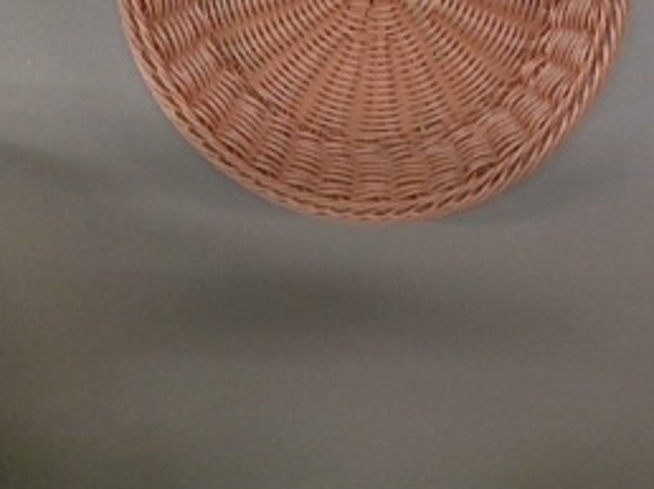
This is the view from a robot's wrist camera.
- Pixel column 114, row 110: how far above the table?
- Approximately 0.0 cm
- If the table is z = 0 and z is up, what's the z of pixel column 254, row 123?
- Approximately 2.7 cm
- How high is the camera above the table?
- Approximately 62.5 cm
